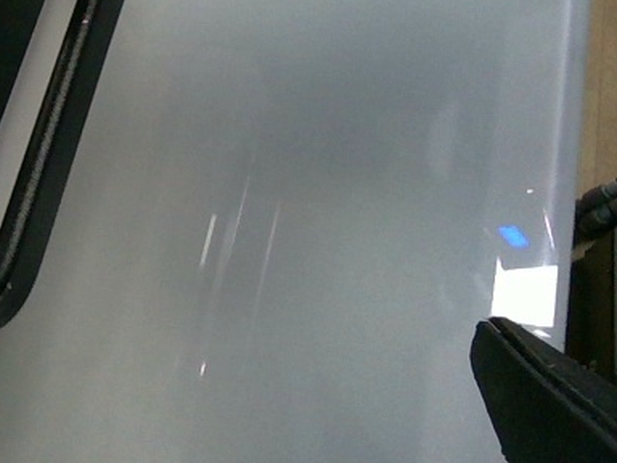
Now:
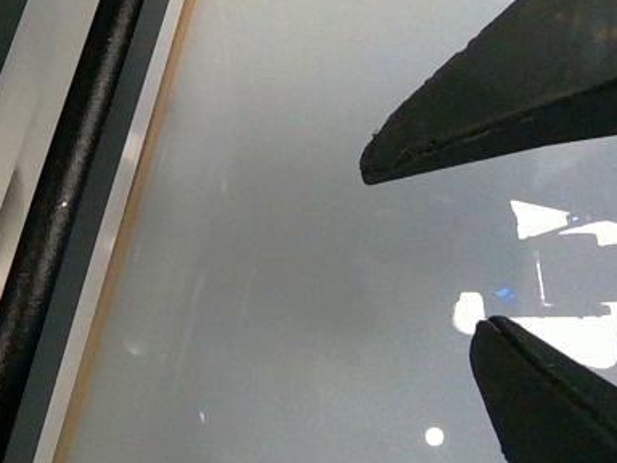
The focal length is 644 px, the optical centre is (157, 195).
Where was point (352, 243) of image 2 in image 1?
[143, 115]
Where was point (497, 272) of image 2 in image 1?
[237, 122]
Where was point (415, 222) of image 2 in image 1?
[186, 96]
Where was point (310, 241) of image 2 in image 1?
[116, 117]
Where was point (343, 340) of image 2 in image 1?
[132, 177]
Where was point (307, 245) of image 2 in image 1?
[114, 119]
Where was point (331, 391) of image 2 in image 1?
[123, 211]
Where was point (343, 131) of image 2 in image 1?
[143, 42]
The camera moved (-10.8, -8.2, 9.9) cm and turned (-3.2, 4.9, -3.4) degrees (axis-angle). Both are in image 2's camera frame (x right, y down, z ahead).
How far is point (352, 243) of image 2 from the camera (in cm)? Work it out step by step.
In image 1: (143, 115)
Lens distortion: small
Without the rotation = (143, 115) rotated by (3.2, -4.9, 3.4) degrees = (93, 75)
Disparity in x = 93 − 352 = -259 px
Pixels from centre = 93 − 157 = -64 px
Depth = (focal length × move right − pixels from centre × move ahead) ÷ disparity = (644 × (-10.8) − (-64) × 9.9) ÷ (-259) = (-6955.2 − (-633.6)) ÷ (-259) = -6321.6 ÷ (-259) = 24.4 cm
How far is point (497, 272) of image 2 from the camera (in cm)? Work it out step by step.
In image 1: (237, 122)
Lens distortion: small
Without the rotation = (237, 122) rotated by (3.2, -4.9, 3.4) degrees = (187, 89)
Disparity in x = 187 − 497 = -310 px
Pixels from centre = 187 − 157 = 30 px
Depth = (focal length × move right − pixels from centre × move ahead) ÷ disparity = (644 × (-10.8) − 30 × 9.9) ÷ (-310) = (-6955.2 − 297) ÷ (-310) = -7252.2 ÷ (-310) = 23.4 cm
